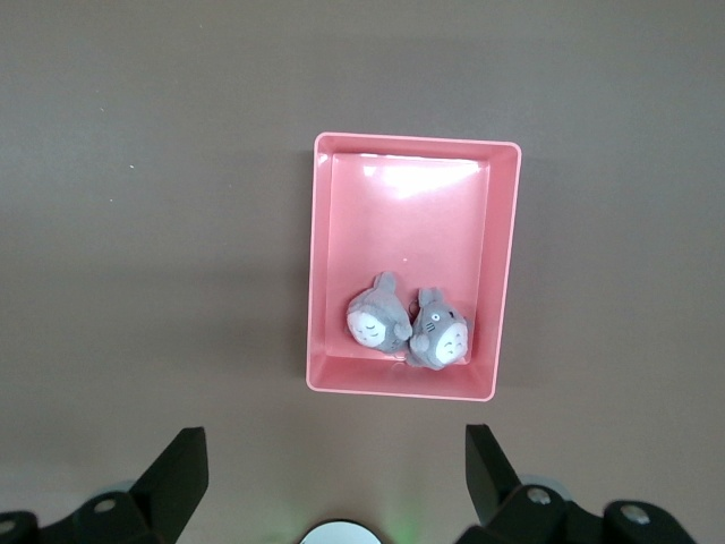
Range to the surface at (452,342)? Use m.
It's about 0.571 m away.
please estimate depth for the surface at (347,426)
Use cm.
Somewhere near 67.8 cm.
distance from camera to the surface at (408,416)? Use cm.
Close to 67.1 cm.
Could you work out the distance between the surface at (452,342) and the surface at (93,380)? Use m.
They're about 0.554 m apart.
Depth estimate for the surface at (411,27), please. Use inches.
About 22.7 in from the camera.
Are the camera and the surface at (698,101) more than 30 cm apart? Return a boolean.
True
